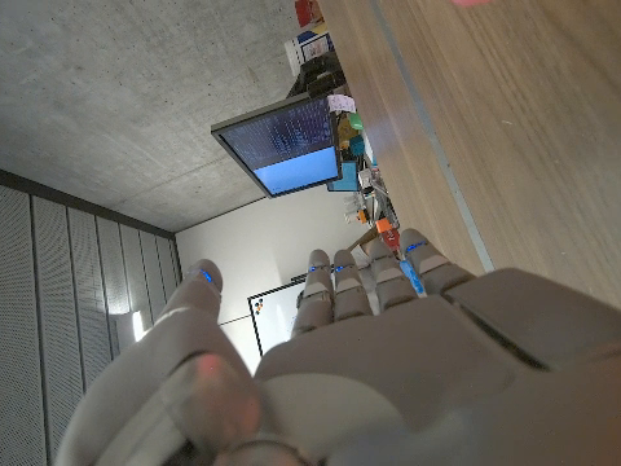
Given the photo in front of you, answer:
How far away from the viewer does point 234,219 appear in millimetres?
2527

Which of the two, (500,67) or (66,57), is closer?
(500,67)

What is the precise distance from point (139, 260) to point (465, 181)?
7.435 feet

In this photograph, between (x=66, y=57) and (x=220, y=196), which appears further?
(x=220, y=196)

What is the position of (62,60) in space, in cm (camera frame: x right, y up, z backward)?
(-89.2, 57.1, -95.7)

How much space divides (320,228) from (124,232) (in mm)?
1512

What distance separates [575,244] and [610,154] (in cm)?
5.3

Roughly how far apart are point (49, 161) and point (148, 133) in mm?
519

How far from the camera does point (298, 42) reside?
1016 millimetres

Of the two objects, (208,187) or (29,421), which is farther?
(208,187)

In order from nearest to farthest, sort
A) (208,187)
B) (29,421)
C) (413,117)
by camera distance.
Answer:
(413,117)
(29,421)
(208,187)

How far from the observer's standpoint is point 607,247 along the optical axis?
164 millimetres

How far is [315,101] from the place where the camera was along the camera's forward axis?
850mm

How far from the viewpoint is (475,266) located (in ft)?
1.028

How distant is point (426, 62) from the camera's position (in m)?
0.287

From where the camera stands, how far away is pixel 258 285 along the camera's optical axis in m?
2.385

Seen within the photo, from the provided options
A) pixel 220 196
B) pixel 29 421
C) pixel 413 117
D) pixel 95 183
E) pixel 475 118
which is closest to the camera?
pixel 475 118

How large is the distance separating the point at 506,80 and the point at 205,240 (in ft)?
8.427

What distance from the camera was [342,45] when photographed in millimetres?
587

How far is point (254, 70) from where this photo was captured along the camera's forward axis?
129.8 cm

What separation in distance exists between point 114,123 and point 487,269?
61.26 inches

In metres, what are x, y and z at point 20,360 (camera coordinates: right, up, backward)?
(-1.288, -0.519, -1.102)

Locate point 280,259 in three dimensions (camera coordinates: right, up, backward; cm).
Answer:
(-27.1, -21.1, -241.1)
